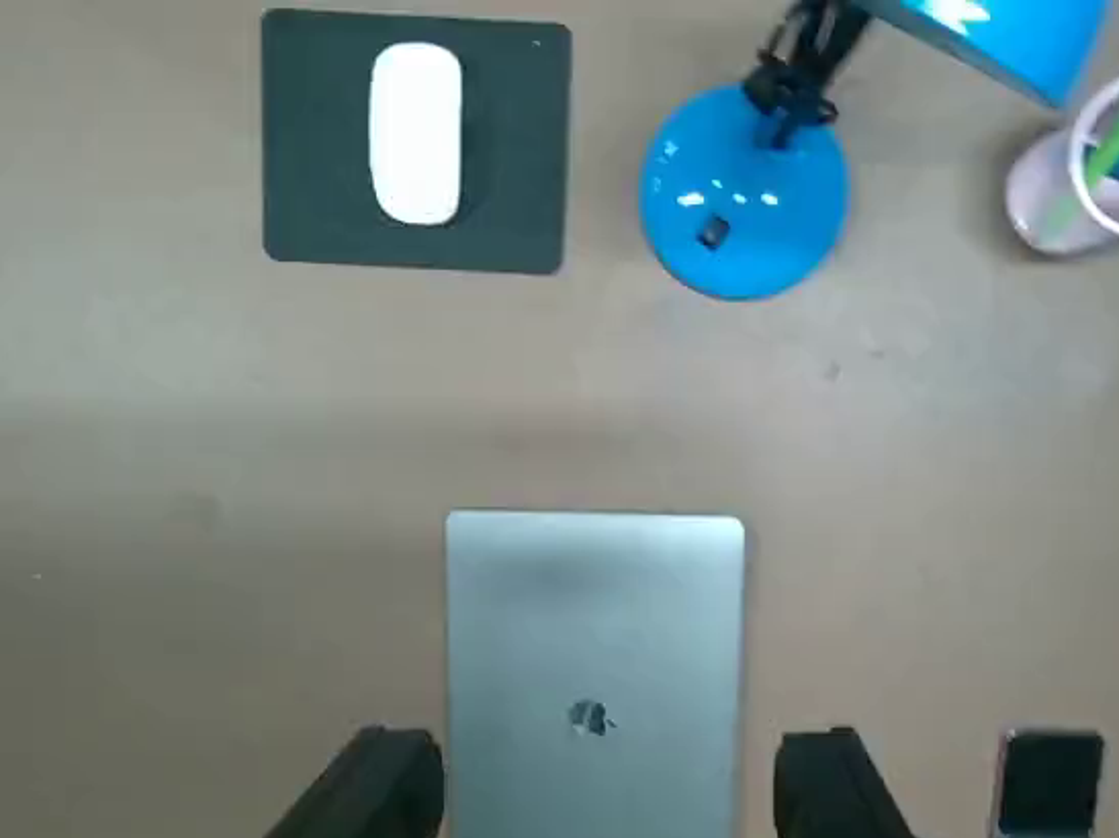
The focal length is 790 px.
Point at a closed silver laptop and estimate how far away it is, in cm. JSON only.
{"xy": [596, 673], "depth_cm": 57.8}
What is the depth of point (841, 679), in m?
0.58
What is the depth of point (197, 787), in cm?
59.9
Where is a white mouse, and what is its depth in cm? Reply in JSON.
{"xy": [416, 133], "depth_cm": 50.6}
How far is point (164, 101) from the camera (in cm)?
53.0
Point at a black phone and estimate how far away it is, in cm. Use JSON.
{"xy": [1054, 787], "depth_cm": 58.7}
